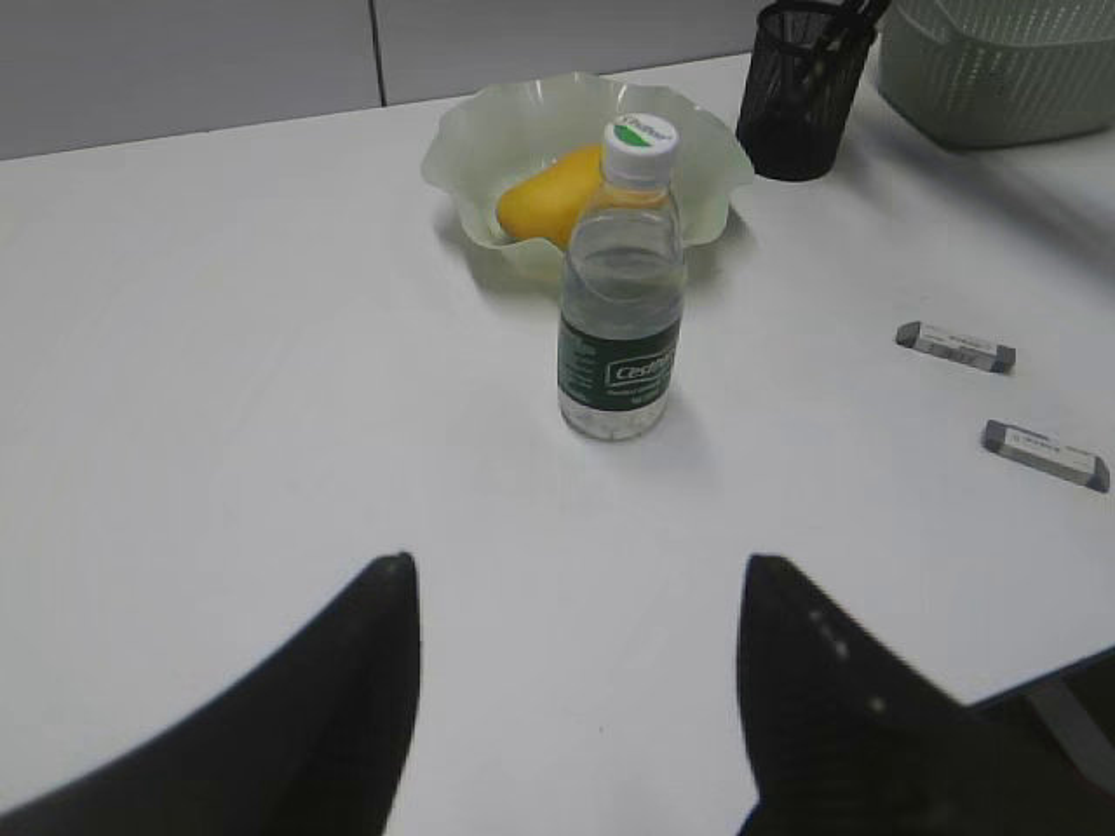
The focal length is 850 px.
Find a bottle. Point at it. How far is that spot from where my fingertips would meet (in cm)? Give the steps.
Where the fingertips would meet: at (577, 640), depth: about 12.0 cm
Bottle: at (624, 260), depth: about 37.7 cm
Ahead = object depth - fingertip depth = 37.7 - 12.0 = 25.7 cm
Right of the fingertips: about 2.7 cm
Down from the fingertips: about -9.1 cm
Distance = sqrt(ahead^2 + right^2 + down^2) = sqrt(25.7^2 + 2.7^2 + (-9.1)^2) = 27.4 cm
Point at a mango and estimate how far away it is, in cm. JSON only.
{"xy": [540, 208], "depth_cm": 53.3}
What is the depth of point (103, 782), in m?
0.068
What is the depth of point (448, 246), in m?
0.570
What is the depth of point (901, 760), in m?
0.071
